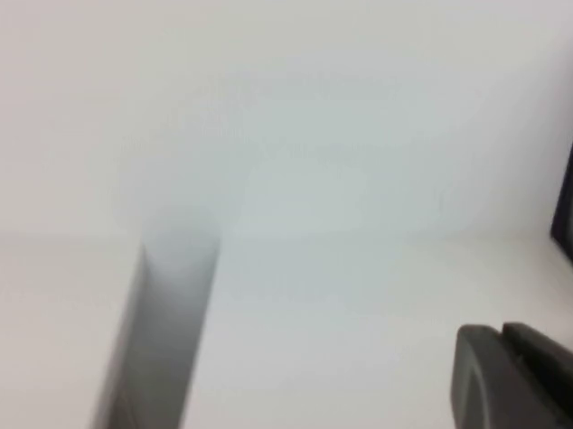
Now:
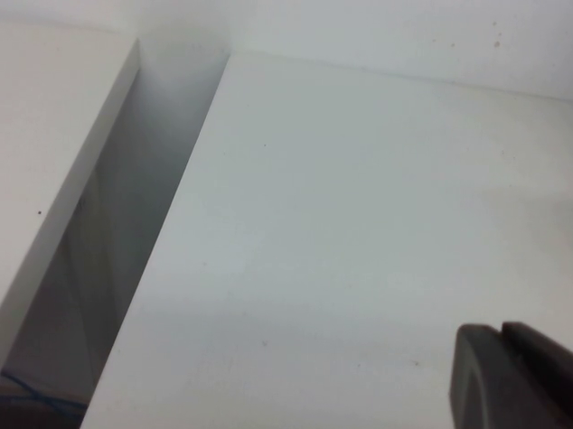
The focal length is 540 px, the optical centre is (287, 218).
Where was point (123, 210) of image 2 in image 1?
[147, 381]
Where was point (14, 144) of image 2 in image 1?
[58, 380]
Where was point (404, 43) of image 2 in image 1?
[364, 212]
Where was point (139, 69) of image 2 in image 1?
[148, 268]
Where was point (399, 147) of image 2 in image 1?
[374, 315]
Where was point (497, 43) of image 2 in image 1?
[441, 200]
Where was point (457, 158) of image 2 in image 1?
[423, 318]
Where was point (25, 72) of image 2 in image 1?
[56, 302]
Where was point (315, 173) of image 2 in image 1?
[306, 358]
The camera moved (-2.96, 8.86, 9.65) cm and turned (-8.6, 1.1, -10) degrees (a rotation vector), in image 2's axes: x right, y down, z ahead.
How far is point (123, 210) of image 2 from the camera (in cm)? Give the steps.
Match in image 1: (147, 381)
Lens distortion: small
Without the rotation = (147, 381) rotated by (8.6, -1.1, 10) degrees = (122, 270)
Shift in y = 270 - 210 = 60 px
Pixels from centre = 270 - 218 = 52 px
Depth = (focal length · move down - pixels from centre · move ahead) / shift = (540 · 8.86 - 52 · 9.65) / 60 = (4784.4 - 501.8) / 60 = 4282.6 / 60 = 71.4 cm
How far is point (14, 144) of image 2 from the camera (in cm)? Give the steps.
Match in image 1: (58, 380)
Lens distortion: small
Without the rotation = (58, 380) rotated by (8.6, -1.1, 10) degrees = (35, 255)
Shift in y = 255 - 144 = 111 px
Pixels from centre = 255 - 218 = 37 px
Depth = (focal length · move down - pixels from centre · move ahead) / shift = (540 · 8.86 - 37 · 9.65) / 111 = (4784.4 - 357.05) / 111 = 4427.35 / 111 = 39.9 cm
